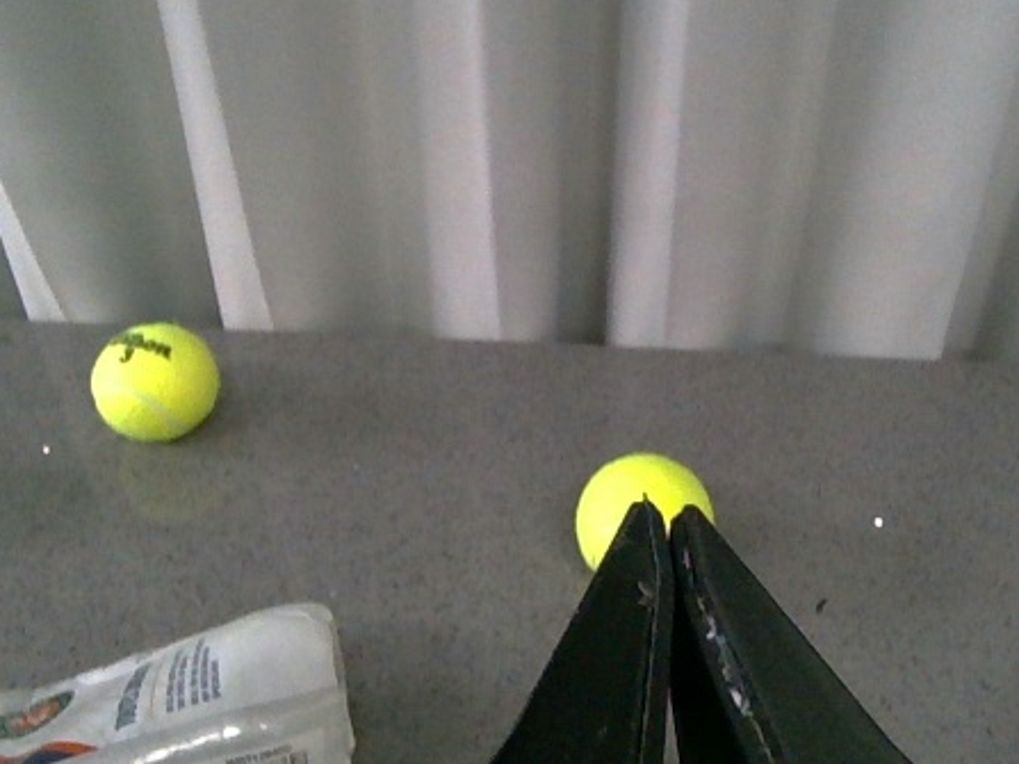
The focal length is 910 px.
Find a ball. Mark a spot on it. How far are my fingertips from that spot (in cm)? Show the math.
Where the fingertips would meet: at (642, 530), depth ~ 10.0 cm
Ball: at (156, 377), depth ~ 51.1 cm
Ahead = object depth - fingertip depth = 51.1 - 10.0 = 41.1 cm
Right of the fingertips ~ -24.2 cm
Down from the fingertips ~ 0.7 cm
Total distance = sqrt(ahead**2 + right**2 + down**2) = sqrt(41.1**2 + (-24.2)**2 + 0.7**2) = 47.7 cm
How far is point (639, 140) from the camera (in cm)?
56.7
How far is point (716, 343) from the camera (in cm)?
66.3
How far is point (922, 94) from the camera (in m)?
0.552
